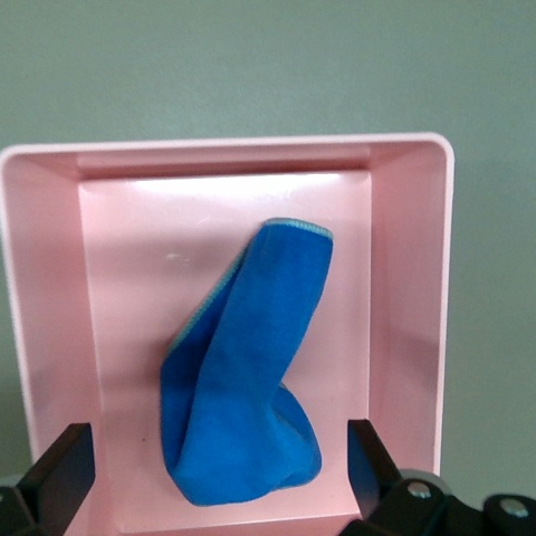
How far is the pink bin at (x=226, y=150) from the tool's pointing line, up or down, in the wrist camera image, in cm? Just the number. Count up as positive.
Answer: 11.6
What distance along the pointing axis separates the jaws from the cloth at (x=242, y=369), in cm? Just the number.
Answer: 12.7
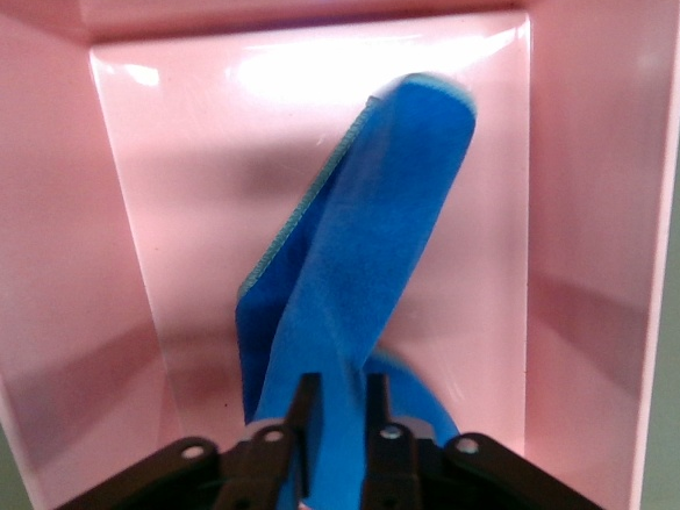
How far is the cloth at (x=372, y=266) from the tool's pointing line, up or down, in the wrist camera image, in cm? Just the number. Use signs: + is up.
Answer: 4.3
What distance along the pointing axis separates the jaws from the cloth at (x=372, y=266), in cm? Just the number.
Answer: 2.9
